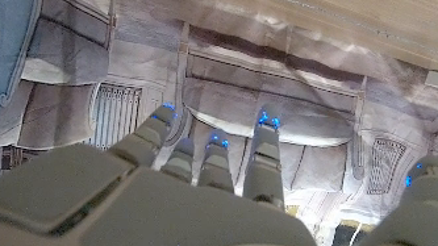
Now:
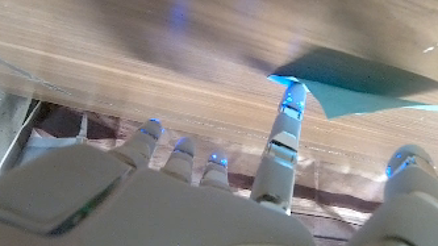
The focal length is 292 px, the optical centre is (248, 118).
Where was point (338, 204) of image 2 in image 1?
[305, 69]
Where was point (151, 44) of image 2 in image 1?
out of view
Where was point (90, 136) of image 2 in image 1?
out of view
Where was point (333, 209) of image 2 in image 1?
[300, 73]
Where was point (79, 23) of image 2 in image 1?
out of view
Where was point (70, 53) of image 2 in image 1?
out of view
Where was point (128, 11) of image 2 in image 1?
out of view
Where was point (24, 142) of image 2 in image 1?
out of view
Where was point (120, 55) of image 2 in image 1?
out of view
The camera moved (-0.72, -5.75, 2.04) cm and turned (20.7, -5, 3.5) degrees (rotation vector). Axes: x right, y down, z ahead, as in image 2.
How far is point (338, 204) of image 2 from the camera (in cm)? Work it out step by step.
Same point in image 1: (305, 69)
Lens distortion: small, but non-square pixels can throw off triangulation
Estimated depth ≈ 80.6 cm
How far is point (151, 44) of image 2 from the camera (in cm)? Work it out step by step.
Same point in image 1: out of view, so can't triangulate
Estimated depth ≈ 17.4 cm
